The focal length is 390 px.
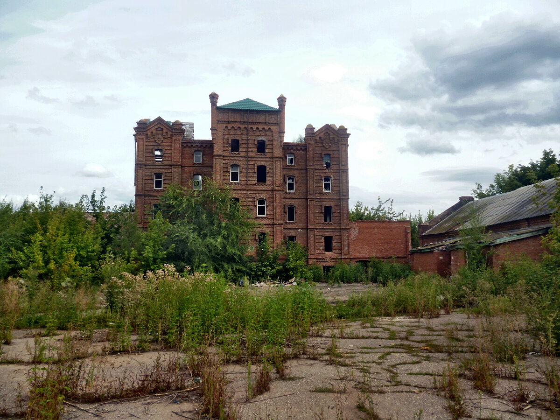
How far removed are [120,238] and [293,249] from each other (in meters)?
12.0

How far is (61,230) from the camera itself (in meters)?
17.3

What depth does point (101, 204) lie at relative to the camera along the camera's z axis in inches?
893

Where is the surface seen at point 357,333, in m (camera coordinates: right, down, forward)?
(1.69, 2.69, 8.58)

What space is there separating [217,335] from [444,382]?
386cm

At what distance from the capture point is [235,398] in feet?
15.5

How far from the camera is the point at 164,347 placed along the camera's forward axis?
23.1 feet

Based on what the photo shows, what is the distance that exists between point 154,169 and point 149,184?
121 centimetres

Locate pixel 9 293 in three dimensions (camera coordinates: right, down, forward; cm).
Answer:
(-747, 231, 1084)

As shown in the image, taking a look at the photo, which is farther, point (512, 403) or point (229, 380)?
point (229, 380)

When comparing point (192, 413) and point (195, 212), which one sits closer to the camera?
point (192, 413)

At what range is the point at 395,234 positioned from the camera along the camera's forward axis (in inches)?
1280

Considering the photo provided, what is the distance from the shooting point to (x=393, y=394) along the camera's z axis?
478cm

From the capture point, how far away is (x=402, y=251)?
3241 cm

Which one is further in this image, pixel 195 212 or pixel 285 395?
pixel 195 212

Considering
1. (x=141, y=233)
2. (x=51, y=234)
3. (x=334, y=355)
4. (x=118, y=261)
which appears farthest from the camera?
(x=141, y=233)

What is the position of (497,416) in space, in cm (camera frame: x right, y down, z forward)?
(227, 216, 412)

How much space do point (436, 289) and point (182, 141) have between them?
77.0 feet

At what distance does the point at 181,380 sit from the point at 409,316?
7.62 metres

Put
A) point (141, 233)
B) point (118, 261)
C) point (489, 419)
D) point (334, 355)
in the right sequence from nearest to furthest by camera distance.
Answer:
point (489, 419)
point (334, 355)
point (118, 261)
point (141, 233)

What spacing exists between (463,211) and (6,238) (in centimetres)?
3184

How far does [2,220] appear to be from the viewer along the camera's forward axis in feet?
55.3

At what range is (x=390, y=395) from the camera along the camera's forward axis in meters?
4.73
